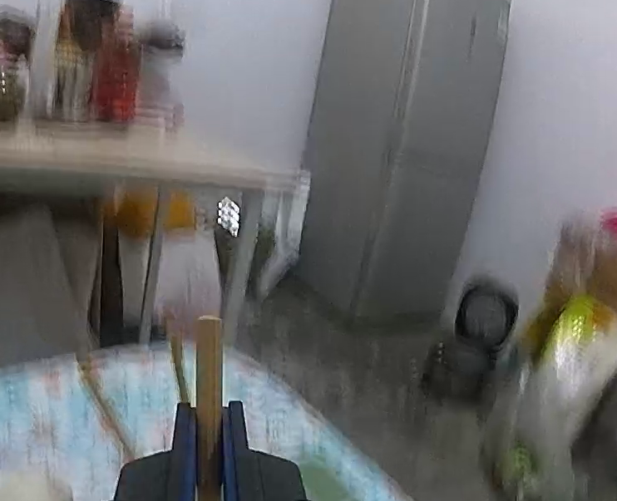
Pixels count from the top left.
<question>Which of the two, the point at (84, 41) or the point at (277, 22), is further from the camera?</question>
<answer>That would be the point at (277, 22).</answer>
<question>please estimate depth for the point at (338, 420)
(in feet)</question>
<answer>The depth is 5.0 ft.</answer>
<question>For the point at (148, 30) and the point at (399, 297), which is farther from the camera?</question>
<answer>Looks like the point at (399, 297).</answer>
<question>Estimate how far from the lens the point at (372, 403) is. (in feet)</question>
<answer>5.4 ft.</answer>
